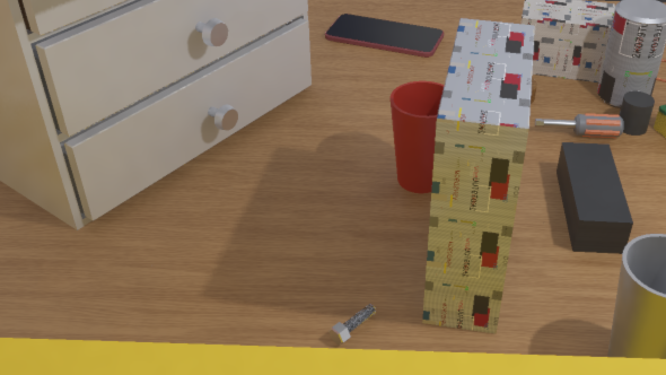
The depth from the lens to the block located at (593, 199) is 71.7 centimetres.
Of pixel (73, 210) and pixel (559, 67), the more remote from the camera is pixel (559, 67).
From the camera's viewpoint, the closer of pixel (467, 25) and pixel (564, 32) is pixel (467, 25).
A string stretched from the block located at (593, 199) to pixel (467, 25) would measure 21.9 centimetres.
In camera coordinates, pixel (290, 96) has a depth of 92.6 centimetres.
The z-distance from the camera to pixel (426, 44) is 103.1 centimetres.
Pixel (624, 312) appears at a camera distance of 56.2 centimetres.
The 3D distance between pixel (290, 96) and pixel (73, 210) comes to 29.4 centimetres.
